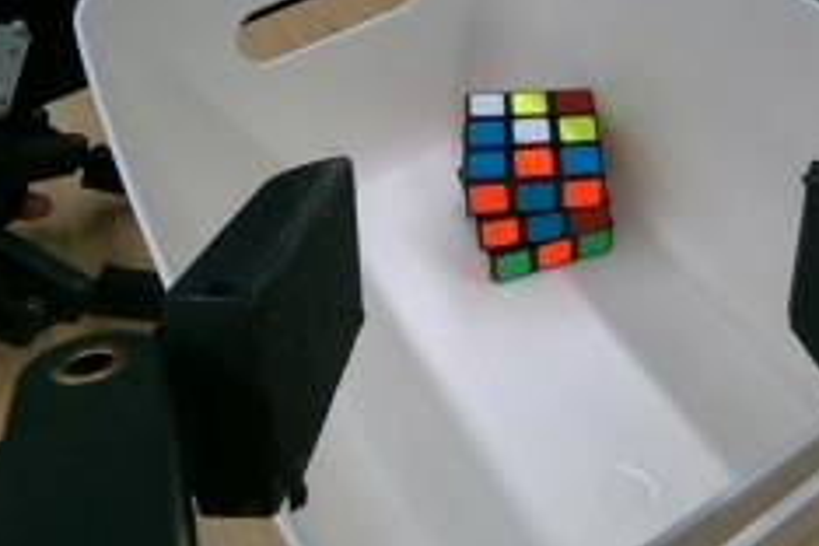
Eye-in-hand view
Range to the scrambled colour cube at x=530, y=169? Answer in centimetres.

Its depth is about 30.1 cm.

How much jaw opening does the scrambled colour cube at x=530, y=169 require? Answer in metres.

Around 0.055 m, I'd say.

